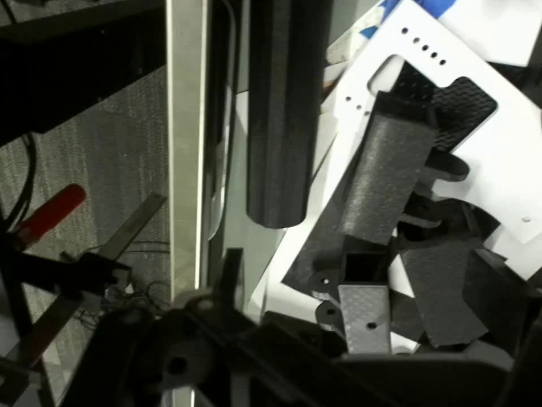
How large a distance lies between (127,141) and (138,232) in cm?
80.2

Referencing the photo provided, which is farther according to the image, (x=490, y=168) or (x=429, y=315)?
(x=429, y=315)

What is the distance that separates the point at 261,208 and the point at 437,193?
10.9 centimetres

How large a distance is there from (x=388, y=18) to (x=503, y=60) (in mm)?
63

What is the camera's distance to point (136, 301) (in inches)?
56.64

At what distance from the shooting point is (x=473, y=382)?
8.7cm

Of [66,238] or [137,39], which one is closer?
[137,39]

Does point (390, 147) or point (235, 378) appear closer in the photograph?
point (235, 378)

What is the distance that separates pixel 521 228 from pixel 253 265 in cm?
18.7

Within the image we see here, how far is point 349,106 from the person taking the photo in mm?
242

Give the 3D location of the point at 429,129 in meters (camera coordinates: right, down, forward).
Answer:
(0.077, -0.036, 0.199)

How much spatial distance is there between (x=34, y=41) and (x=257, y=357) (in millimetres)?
363

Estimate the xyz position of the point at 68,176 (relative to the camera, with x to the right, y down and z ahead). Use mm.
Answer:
(-607, -82, 1251)

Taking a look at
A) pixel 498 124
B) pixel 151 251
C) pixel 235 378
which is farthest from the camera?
pixel 151 251

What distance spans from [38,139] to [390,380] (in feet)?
4.36

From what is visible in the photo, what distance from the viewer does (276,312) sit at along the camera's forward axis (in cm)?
34.9

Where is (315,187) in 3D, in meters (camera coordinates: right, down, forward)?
(0.029, -0.010, 0.275)

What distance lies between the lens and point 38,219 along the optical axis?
37.4cm

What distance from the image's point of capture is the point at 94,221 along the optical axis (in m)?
1.33

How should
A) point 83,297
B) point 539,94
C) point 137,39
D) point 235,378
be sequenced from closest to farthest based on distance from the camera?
point 235,378 → point 539,94 → point 83,297 → point 137,39

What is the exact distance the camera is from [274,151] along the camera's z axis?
229 millimetres

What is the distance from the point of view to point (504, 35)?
0.21 metres

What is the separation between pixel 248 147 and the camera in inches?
9.44
